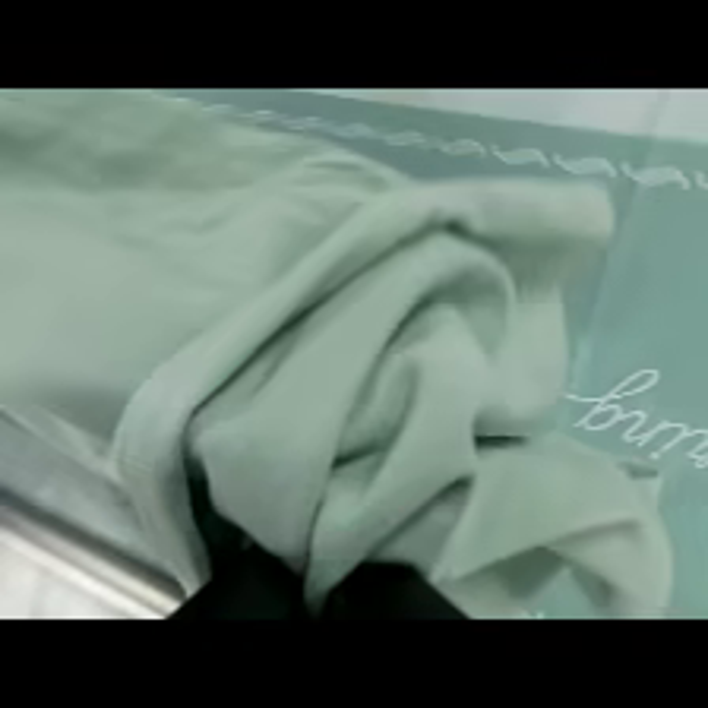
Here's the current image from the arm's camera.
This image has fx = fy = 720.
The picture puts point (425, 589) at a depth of 144 millimetres.
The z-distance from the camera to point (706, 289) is 346 millimetres.
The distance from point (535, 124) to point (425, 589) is 326 millimetres.
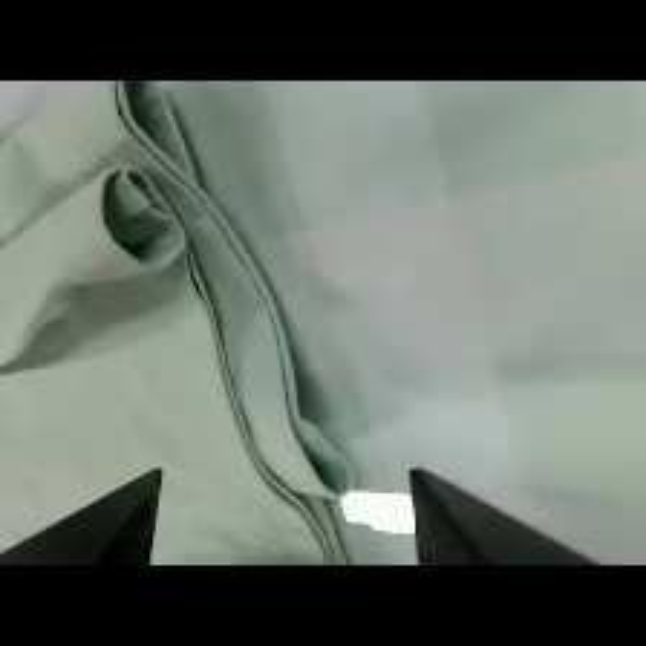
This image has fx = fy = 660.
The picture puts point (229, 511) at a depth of 259 millimetres.
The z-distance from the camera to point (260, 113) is 178 millimetres.
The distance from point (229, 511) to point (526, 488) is 119 millimetres.
